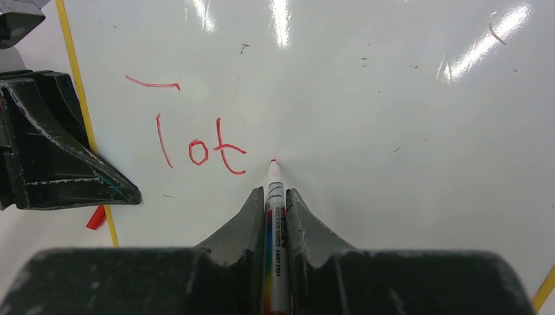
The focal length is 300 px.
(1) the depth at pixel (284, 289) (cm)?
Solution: 9
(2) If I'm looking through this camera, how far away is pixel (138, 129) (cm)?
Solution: 22
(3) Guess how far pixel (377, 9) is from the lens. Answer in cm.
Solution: 15
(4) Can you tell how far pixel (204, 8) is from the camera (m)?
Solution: 0.17
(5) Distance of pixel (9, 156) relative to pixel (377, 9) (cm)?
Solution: 27
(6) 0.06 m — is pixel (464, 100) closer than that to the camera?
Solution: No
